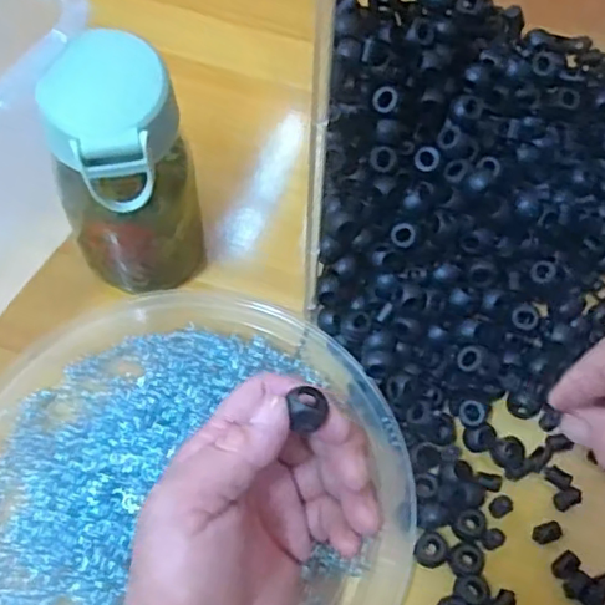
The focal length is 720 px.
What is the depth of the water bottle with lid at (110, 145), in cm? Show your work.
Edges: (90, 29), (155, 291)
True size ≈ 14.0 cm
Size in pixels = sqrt((155 - 90)^2 + (291 - 29)^2) = 270 px
Distance from the camera = focal length * true size / size in pixels = 720 * 14.0 / 270 = 37.3 cm
